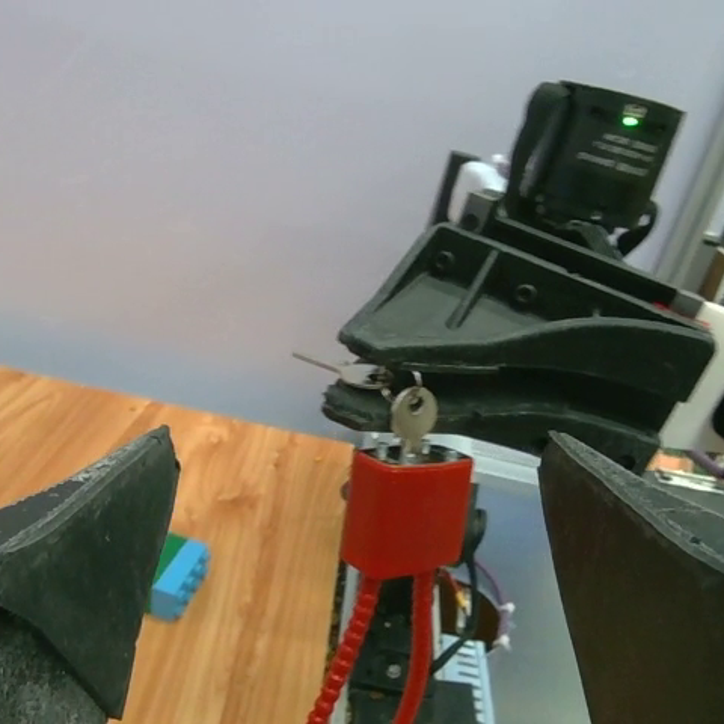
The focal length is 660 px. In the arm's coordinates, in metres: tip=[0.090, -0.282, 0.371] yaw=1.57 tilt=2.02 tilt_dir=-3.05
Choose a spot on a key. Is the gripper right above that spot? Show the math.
Key: pixel (412, 414)
Going straight down, the gripper lands: below the picture
Gap right in the picture ≈ 0.015 m
Gap up in the picture ≈ 0.024 m
Picture right, in the arm's axes = (cos(yaw), sin(yaw)) = (cos(1.57), sin(1.57)) = (0.001, 1.000)
Picture up, in the arm's axes = (-sin(yaw), cos(yaw)) = (-1.000, 0.001)
Move = gap right × picture right + gap up × picture up = 0.015 × (0.001, 1.000) + 0.024 × (-1.000, 0.001) = (-0.024, 0.015) m
Target = tip + move = (0.090, -0.282) + (-0.024, 0.015) = (0.066, -0.267) m
Distance to move = √((-0.024)² + 0.015²) = 0.028 m
Lined up (within 0.02 m)? 0.028 ≥ 0.02, so no
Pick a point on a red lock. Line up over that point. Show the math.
Red lock: pixel (408, 496)
Going straight down, the gripper lands: below the picture
Gap right in the picture ≈ 0.016 m
Gap up in the picture ≈ 0.007 m
Picture right, in the arm's axes = (cos(yaw), sin(yaw)) = (cos(1.57), sin(1.57)) = (0.001, 1.000)
Picture up, in the arm's axes = (-sin(yaw), cos(yaw)) = (-1.000, 0.001)
Move = gap right × picture right + gap up × picture up = 0.016 × (0.001, 1.000) + 0.007 × (-1.000, 0.001) = (-0.007, 0.016) m
Target = tip + move = (0.090, -0.282) + (-0.007, 0.016) = (0.083, -0.266) m
Distance to move = √((-0.007)² + 0.016²) = 0.017 m
Lined up before the move (within 0.02 m)? 0.017 < 0.02, so yes
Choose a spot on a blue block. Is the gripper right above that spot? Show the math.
Blue block: pixel (177, 584)
Going straight down, the gripper lands: below the picture
Gap right in the picture ≈ -0.086 m
Gap up in the picture ≈ 0.277 m
Picture right, in the arm's axes = (cos(yaw), sin(yaw)) = (cos(1.57), sin(1.57)) = (0.001, 1.000)
Picture up, in the arm's axes = (-sin(yaw), cos(yaw)) = (-1.000, 0.001)
Move = gap right × picture right + gap up × picture up = -0.086 × (0.001, 1.000) + 0.277 × (-1.000, 0.001) = (-0.277, -0.086) m
Target = tip + move = (0.090, -0.282) + (-0.277, -0.086) = (-0.187, -0.368) m
Distance to move = √((-0.277)² + (-0.086)²) = 0.290 m
Lined up (within 0.02 m)? 0.290 ≥ 0.02, so no
